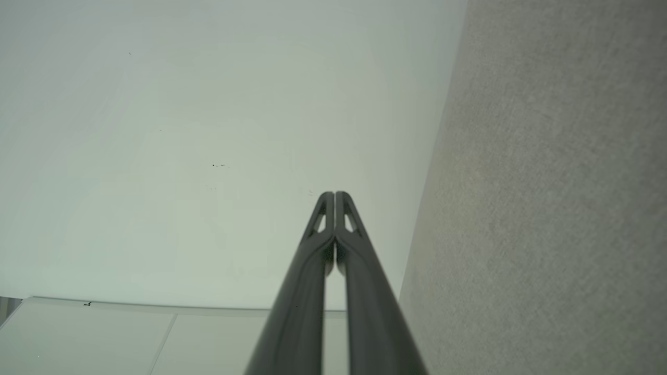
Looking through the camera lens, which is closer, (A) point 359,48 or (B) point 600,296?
(B) point 600,296

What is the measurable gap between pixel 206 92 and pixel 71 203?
56.5 centimetres

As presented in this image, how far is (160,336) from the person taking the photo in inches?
31.72

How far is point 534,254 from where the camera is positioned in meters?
0.177

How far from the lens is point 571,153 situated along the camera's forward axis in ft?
0.491

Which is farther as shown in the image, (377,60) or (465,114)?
(377,60)

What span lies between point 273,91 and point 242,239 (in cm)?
44.5

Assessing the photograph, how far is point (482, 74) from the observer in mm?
245

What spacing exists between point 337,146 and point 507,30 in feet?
1.510

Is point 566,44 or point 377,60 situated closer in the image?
point 566,44

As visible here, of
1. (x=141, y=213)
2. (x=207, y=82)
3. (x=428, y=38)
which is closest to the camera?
(x=428, y=38)

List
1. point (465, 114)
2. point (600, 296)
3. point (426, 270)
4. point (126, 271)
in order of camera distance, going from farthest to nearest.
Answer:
point (126, 271), point (426, 270), point (465, 114), point (600, 296)

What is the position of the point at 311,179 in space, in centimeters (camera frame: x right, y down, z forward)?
(-5.5, -1.3, 70.3)

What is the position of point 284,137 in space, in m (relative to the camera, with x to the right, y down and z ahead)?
(-0.118, -0.117, 0.637)

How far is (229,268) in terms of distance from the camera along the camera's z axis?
833 mm

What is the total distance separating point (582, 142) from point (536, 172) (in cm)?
3.7

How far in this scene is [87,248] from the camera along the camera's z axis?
32.03 inches

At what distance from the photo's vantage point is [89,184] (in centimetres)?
69.2

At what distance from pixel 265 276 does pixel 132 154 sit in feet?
1.725

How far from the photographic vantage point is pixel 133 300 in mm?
944

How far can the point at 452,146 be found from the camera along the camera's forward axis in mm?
311

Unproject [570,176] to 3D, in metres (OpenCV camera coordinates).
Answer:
(0.147, -0.005, 0.150)

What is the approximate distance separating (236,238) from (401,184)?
51.4 centimetres
